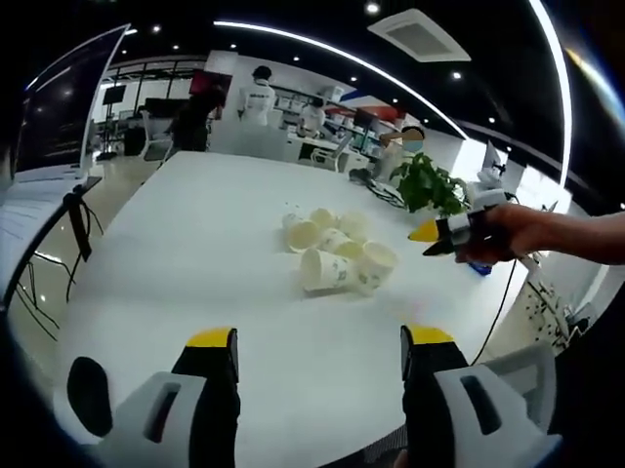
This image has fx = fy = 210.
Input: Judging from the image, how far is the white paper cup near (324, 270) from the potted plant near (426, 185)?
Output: Approx. 0.628 meters.
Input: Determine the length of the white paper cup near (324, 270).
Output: Approx. 0.095 meters.
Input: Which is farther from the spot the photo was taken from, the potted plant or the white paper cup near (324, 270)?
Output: The potted plant.
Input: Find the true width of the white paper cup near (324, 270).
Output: Approx. 0.059 meters.
